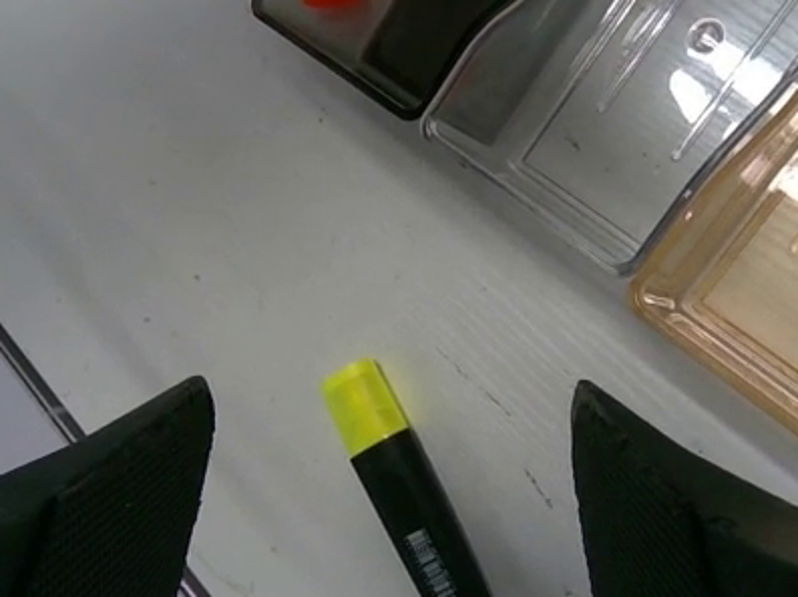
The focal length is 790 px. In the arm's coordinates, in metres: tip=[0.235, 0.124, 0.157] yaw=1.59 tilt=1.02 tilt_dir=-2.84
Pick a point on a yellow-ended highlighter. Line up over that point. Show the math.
Yellow-ended highlighter: at (388, 459)
Where the gripper would land: (576, 381)
Offset right in the picture ≈ -0.070 m
Offset up in the picture ≈ -0.030 m
Picture right, in the arm's axes = (cos(yaw), sin(yaw)) = (cos(1.59), sin(1.59)) = (-0.019, 1.000)
Picture up, in the arm's axes = (-sin(yaw), cos(yaw)) = (-1.000, -0.019)
Move = offset right × picture right + offset up × picture up = -0.070 × (-0.019, 1.000) + (-0.030) × (-1.000, -0.019) = (0.031, -0.069) m
Target = tip + move = (0.235, 0.124) + (0.031, -0.069) = (0.266, 0.055) m
Distance to move = √(0.031² + (-0.069)²) = 0.076 m
Already lined up (within 0.02 m)? 0.076 ≥ 0.02, so no
